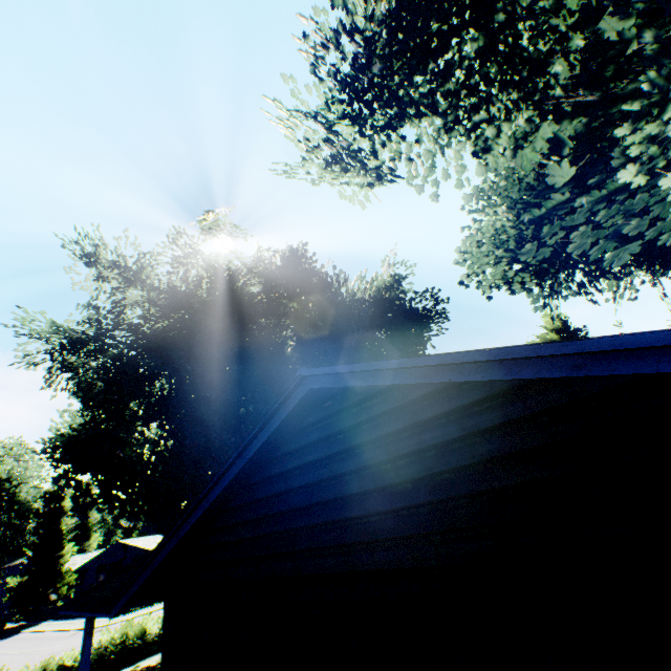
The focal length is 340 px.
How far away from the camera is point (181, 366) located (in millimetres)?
20297

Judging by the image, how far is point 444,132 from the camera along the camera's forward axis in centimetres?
941

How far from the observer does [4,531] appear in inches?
2527

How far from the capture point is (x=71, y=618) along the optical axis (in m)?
35.6

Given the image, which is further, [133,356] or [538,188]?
[133,356]

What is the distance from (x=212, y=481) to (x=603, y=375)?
451 cm

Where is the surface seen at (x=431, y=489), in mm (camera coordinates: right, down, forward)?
(868, 1390, 3035)

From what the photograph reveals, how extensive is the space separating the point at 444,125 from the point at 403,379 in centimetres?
933

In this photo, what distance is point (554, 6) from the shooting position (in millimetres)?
6500

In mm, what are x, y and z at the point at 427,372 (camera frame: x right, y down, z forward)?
(749, 304, 2738)

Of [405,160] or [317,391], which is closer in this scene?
[317,391]

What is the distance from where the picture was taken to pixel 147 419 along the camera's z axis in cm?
1756

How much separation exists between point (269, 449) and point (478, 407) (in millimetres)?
2845

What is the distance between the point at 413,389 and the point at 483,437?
80 cm

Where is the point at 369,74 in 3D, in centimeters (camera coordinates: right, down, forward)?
(69, -525, 676)

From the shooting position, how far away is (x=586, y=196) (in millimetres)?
9406

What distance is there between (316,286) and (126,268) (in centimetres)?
1087

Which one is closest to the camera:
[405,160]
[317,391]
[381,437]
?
[381,437]

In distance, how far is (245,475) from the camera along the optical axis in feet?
15.7

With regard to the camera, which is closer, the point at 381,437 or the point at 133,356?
the point at 381,437

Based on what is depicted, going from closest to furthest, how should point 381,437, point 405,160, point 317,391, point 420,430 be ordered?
point 420,430, point 381,437, point 317,391, point 405,160

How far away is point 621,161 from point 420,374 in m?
9.58

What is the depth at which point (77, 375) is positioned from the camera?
15.8 meters
